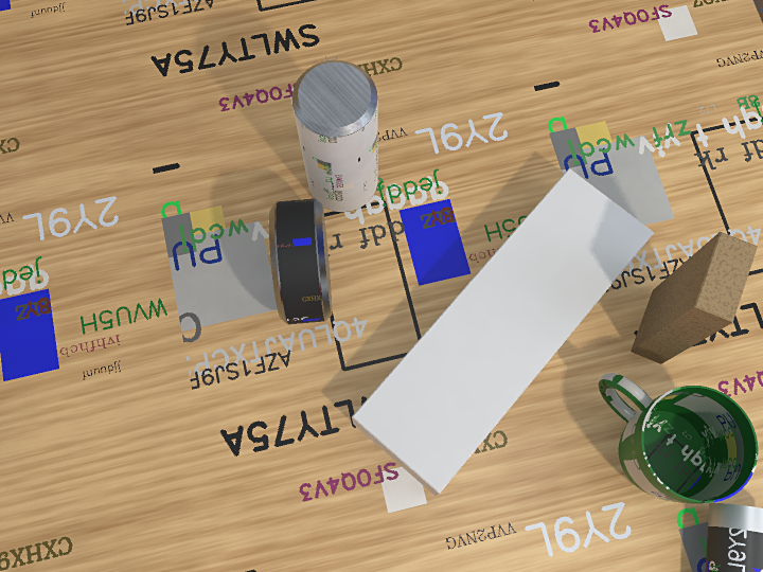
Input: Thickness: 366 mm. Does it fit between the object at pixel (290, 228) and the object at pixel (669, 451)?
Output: no
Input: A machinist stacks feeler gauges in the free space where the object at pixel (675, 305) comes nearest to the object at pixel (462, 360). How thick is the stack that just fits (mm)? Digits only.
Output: 27
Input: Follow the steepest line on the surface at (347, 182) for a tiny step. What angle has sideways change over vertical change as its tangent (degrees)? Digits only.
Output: 0
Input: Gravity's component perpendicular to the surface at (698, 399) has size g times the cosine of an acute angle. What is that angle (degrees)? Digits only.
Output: 87
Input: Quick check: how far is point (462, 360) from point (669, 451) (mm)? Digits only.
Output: 159
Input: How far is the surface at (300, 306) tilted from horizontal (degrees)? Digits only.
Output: 63
